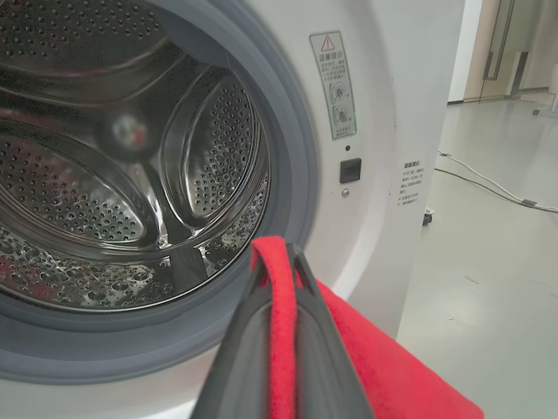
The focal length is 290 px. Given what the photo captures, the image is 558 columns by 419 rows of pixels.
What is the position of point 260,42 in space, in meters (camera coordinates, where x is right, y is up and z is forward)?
(-0.011, 0.101, 0.176)

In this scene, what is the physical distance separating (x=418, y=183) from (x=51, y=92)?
0.495m

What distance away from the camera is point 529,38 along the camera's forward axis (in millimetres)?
2731

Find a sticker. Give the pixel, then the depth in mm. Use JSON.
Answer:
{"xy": [336, 84], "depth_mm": 203}

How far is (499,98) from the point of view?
9.702 feet

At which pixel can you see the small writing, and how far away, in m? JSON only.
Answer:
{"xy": [412, 184], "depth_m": 0.263}

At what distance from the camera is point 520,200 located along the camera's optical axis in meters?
1.094

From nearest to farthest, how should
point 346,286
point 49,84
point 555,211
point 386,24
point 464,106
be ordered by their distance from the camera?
point 386,24, point 346,286, point 49,84, point 555,211, point 464,106

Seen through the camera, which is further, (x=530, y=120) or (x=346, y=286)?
(x=530, y=120)

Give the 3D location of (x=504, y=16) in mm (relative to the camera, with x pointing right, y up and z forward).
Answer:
(2099, 1810, 2554)

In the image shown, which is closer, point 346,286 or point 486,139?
point 346,286

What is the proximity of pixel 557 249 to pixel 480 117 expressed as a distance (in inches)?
76.49

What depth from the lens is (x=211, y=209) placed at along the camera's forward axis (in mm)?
593

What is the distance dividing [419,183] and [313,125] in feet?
0.414

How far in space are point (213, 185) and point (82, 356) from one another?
0.389 metres

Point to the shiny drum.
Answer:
(88, 175)

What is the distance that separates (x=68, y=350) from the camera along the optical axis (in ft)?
0.733

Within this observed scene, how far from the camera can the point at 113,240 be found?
538 mm

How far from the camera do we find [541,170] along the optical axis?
136.1 centimetres

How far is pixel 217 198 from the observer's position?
589 mm
